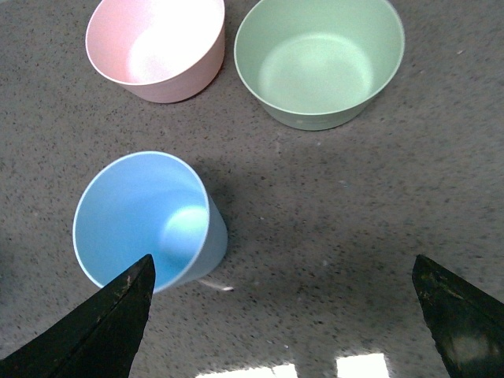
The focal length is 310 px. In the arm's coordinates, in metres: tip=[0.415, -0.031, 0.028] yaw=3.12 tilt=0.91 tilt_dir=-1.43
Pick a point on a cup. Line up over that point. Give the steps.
Cup: pixel (147, 204)
Spot straight below the gripper: (298, 289)
Offset right in the image ~ -0.097 m
Offset up in the image ~ 0.052 m
Image right, in the arm's axes = (cos(yaw), sin(yaw)) = (cos(3.12), sin(3.12)) = (-1.000, 0.022)
Image up, in the arm's axes = (-sin(yaw), cos(yaw)) = (-0.022, -1.000)
Move = offset right * image right + offset up * image up = -0.097 * (-1.000, 0.022) + 0.052 * (-0.022, -1.000) = (0.096, -0.054) m
Target = tip + move = (0.415, -0.031) + (0.096, -0.054) = (0.511, -0.085) m
Length of the move = sqrt(0.096**2 + (-0.054)**2) = 0.110 m
Already lined up (within 0.02 m)? 0.110 >= 0.02, so no
